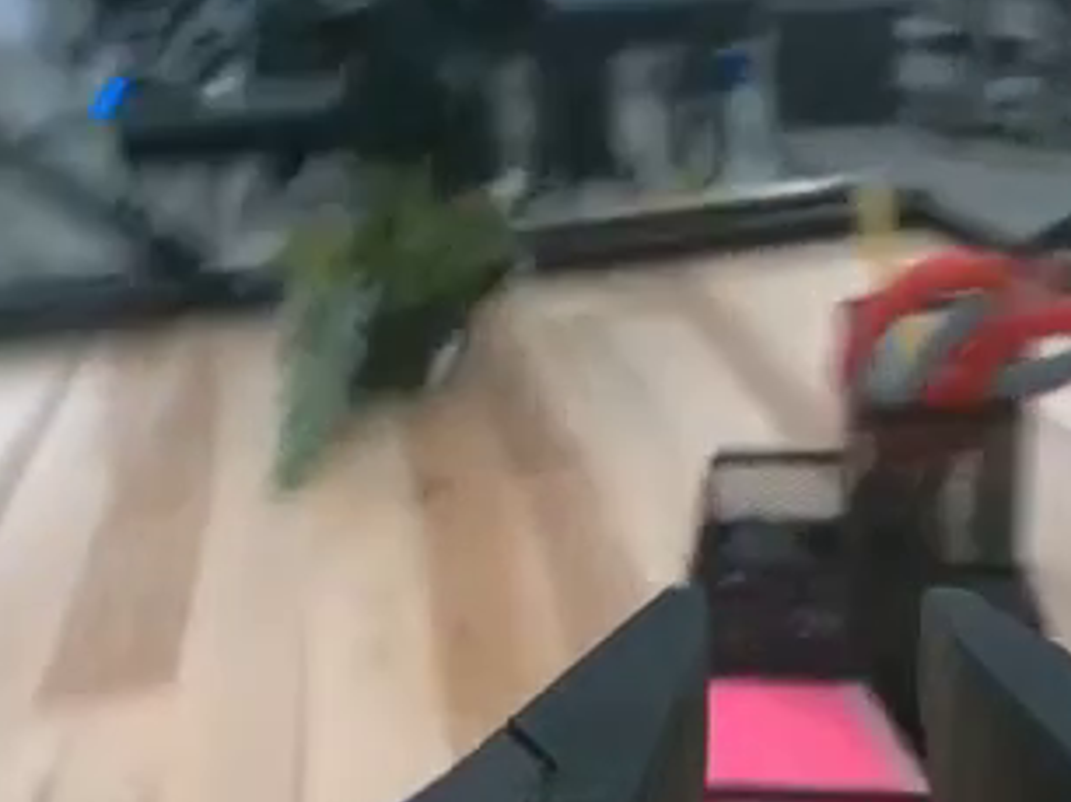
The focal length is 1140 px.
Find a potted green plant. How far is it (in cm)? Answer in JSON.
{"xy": [397, 267], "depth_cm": 57.3}
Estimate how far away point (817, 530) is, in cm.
43.1
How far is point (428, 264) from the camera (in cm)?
58.5
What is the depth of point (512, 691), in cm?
38.3
